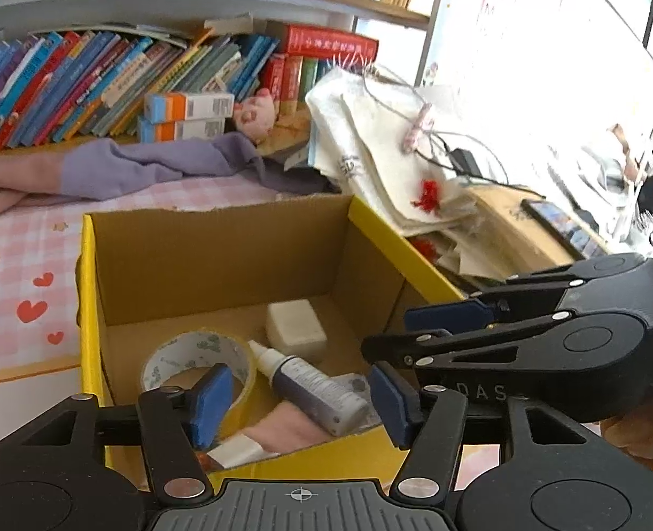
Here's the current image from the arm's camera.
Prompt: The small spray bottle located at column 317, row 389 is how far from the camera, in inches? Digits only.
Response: 10.6

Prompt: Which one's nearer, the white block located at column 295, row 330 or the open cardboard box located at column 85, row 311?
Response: open cardboard box

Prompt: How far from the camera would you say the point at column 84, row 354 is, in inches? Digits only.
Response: 6.2

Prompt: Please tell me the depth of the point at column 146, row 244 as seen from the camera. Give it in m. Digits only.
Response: 0.288

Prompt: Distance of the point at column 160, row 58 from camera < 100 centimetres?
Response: yes

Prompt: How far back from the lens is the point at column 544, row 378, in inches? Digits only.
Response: 4.2

